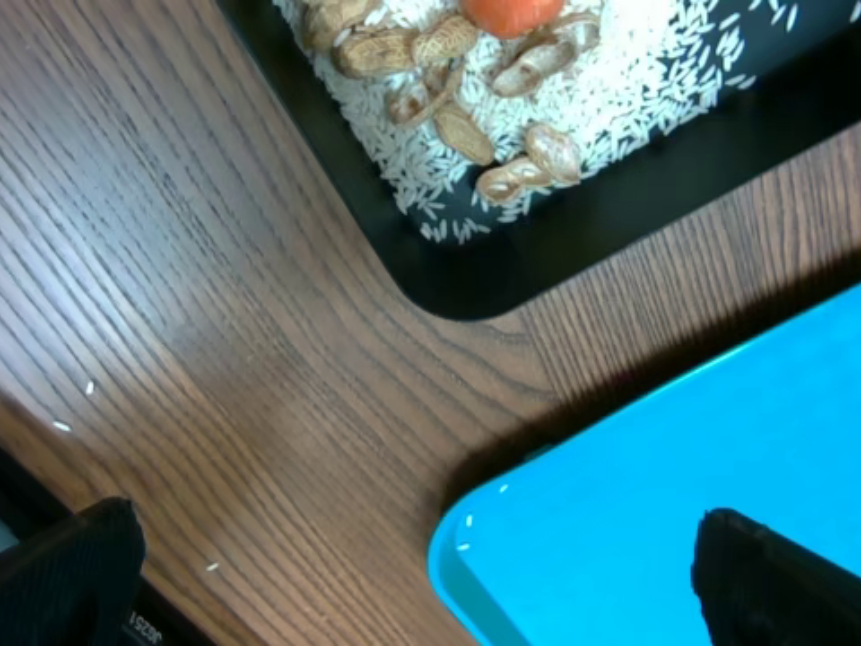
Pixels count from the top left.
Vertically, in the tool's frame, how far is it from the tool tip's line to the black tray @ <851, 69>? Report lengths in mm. 65 mm up
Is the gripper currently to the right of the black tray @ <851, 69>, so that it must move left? nope
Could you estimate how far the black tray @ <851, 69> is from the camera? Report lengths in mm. around 170 mm
